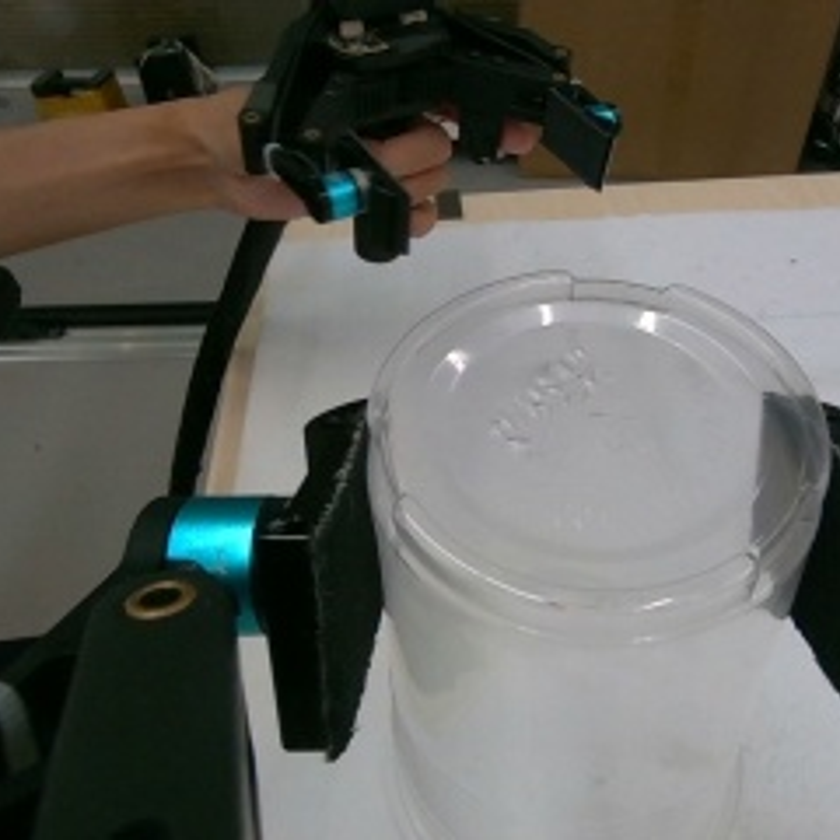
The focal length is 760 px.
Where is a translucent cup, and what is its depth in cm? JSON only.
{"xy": [596, 456], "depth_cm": 8.7}
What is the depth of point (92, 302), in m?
1.546
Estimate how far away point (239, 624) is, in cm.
7.8
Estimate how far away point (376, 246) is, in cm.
25.1
